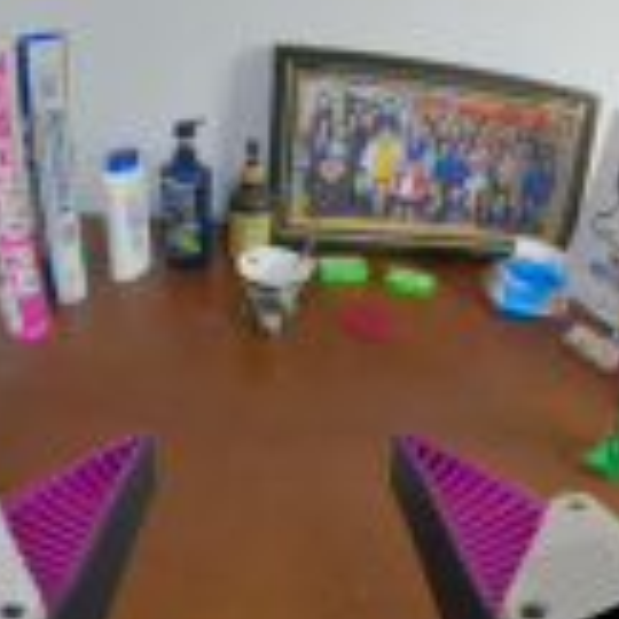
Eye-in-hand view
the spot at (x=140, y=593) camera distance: 39 cm
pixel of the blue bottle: (x=186, y=197)
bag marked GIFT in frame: No
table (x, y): (x=266, y=472)
